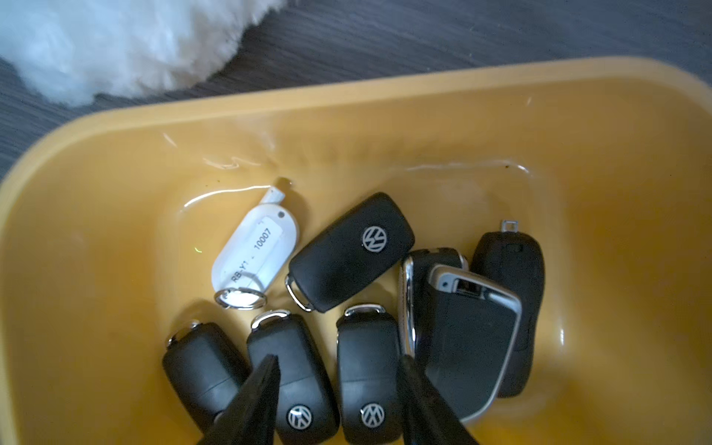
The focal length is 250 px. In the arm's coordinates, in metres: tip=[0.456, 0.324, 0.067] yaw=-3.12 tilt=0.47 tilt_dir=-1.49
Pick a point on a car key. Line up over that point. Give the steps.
Car key: at (368, 370)
Spot straight below the gripper: (349, 336)
Error right in the picture: about 0.009 m
Error up in the picture: about -0.014 m
Picture right, in the arm's axes = (cos(yaw), sin(yaw)) = (cos(-3.12), sin(-3.12)) = (-1.000, -0.022)
Picture up, in the arm's axes = (-sin(yaw), cos(yaw)) = (0.022, -1.000)
Move = error right * picture right + error up * picture up = 0.009 * (-1.000, -0.022) + (-0.014) * (0.022, -1.000) = (-0.009, 0.014) m
Target = tip + move = (0.456, 0.324) + (-0.009, 0.014) = (0.447, 0.338) m
Distance to move = sqrt((-0.009)^2 + 0.014^2) = 0.017 m
Already lined up (within 0.02 m)? 0.017 < 0.02, so yes
